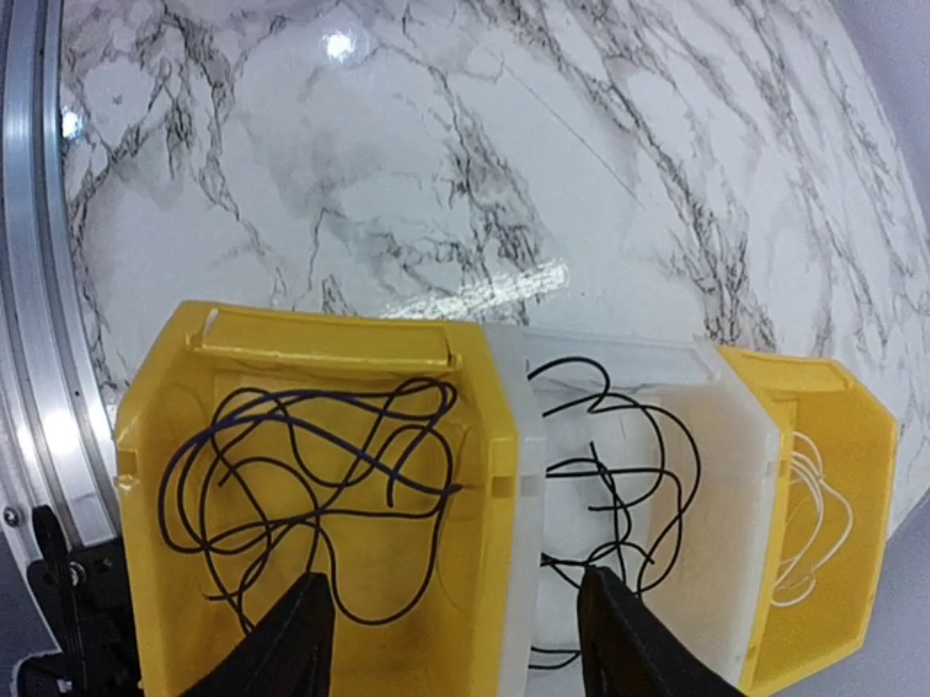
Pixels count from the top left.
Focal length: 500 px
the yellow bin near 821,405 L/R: right
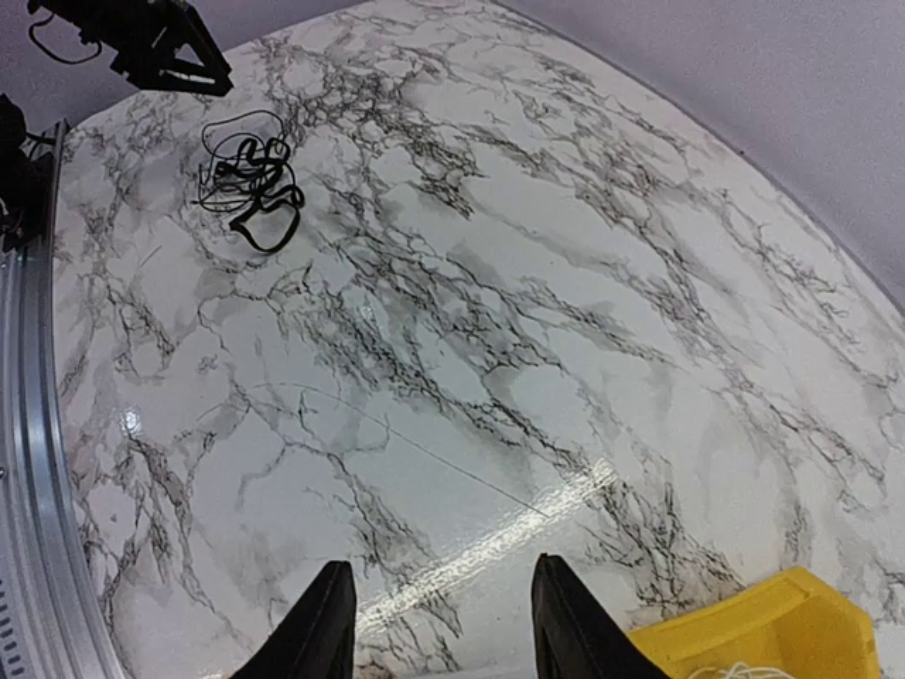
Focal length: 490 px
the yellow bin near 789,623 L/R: right
